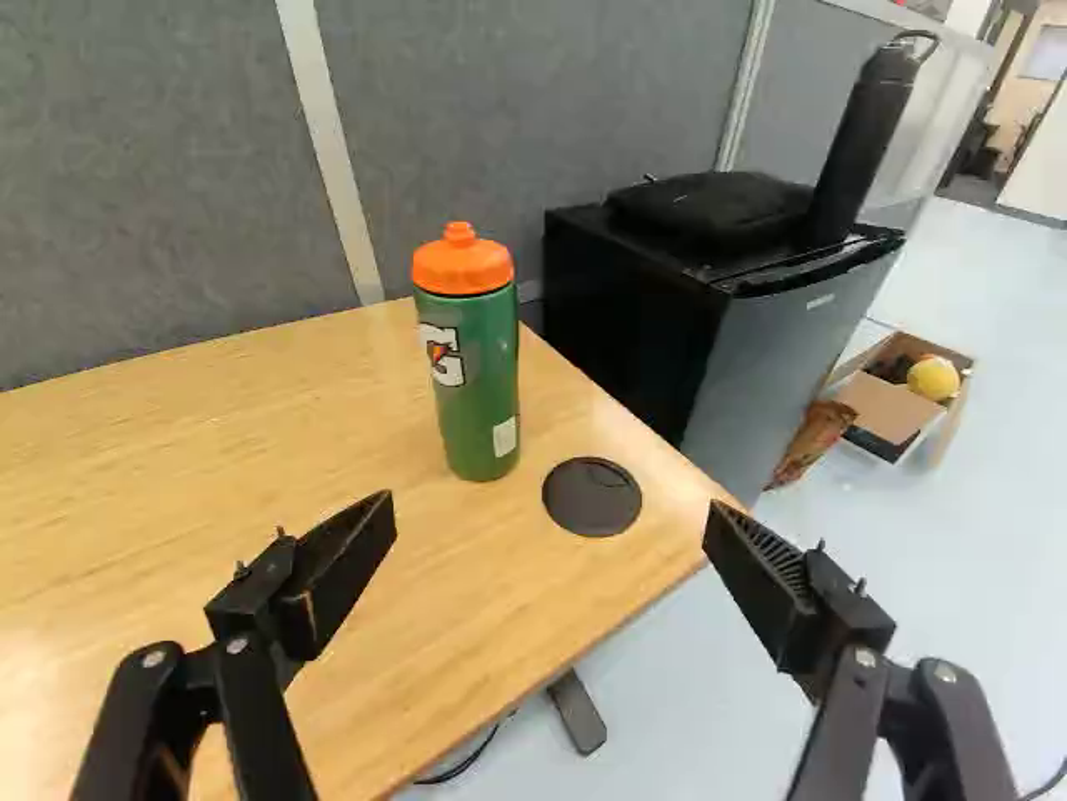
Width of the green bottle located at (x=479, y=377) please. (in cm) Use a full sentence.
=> Edge to edge, the green bottle located at (x=479, y=377) spans 6.6 cm.
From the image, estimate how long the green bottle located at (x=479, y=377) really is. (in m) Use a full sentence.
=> Physically, the green bottle located at (x=479, y=377) is about 0.215 m in length.
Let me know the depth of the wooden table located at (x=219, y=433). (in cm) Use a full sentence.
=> The distance from the camera to the wooden table located at (x=219, y=433) is 41.4 cm.
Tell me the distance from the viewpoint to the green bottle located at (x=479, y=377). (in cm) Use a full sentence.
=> The camera is separated from the green bottle located at (x=479, y=377) by 29.7 cm.
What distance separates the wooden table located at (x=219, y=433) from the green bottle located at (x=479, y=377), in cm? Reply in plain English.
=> Straight-line distance, the wooden table located at (x=219, y=433) to the green bottle located at (x=479, y=377): 31.8 cm.
